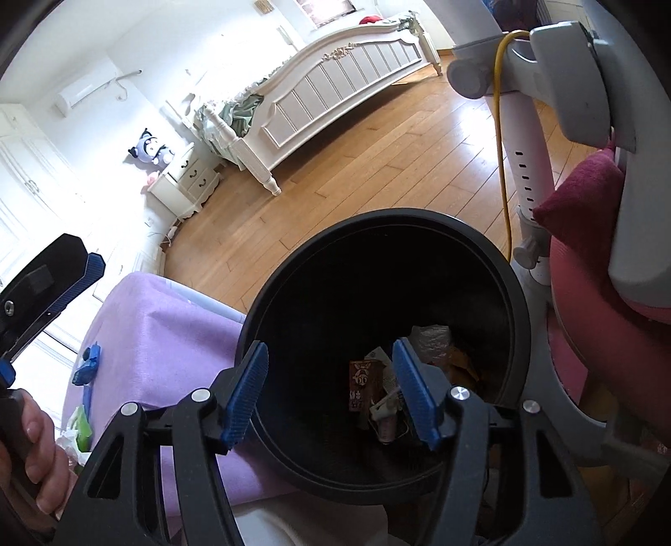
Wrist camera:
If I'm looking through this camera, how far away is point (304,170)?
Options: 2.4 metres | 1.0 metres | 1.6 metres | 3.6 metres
1.6 metres

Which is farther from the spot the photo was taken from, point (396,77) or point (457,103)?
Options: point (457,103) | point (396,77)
point (396,77)

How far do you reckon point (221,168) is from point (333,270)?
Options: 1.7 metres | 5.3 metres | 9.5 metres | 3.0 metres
3.0 metres

